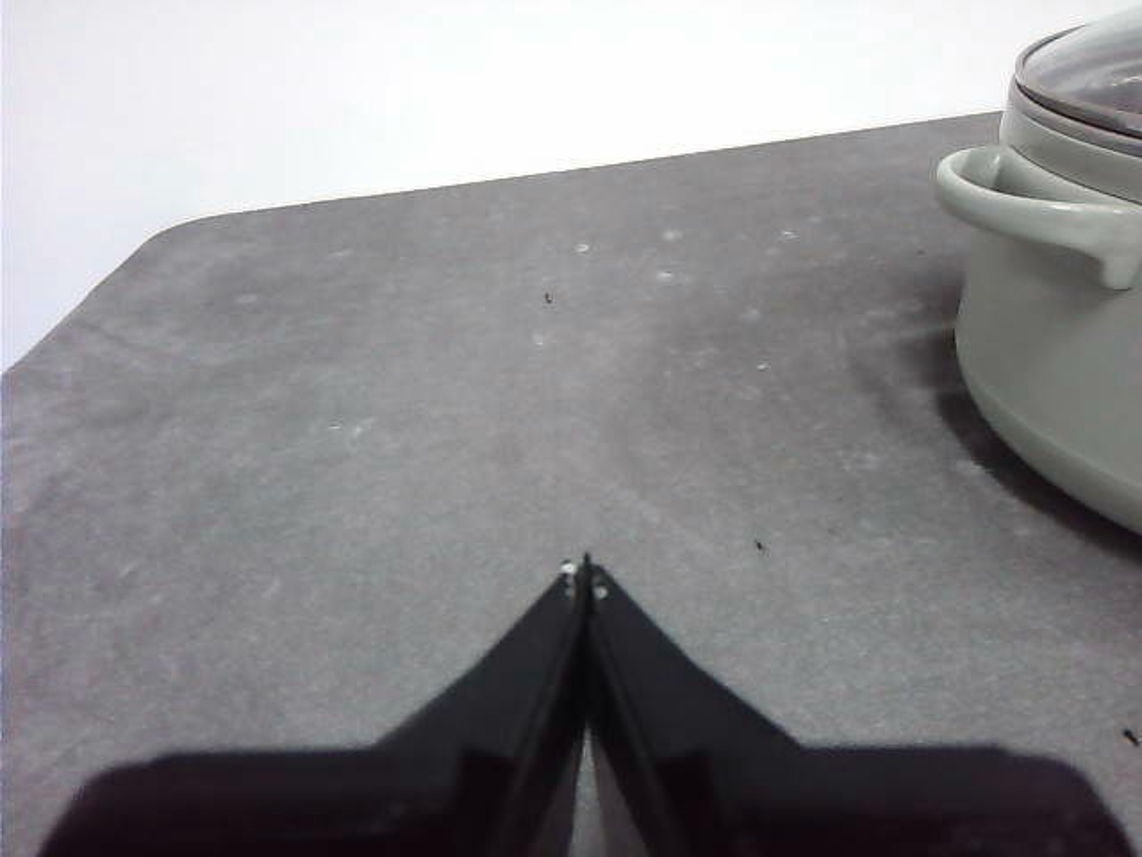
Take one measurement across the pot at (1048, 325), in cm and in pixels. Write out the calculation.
True size: about 16.5 cm
Edge pixels: (1039, 43), (1039, 470)
Size in the image = 470 - 43 = 427 px
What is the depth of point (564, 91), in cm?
73.0
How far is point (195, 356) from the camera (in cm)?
51.3
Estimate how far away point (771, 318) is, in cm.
46.4
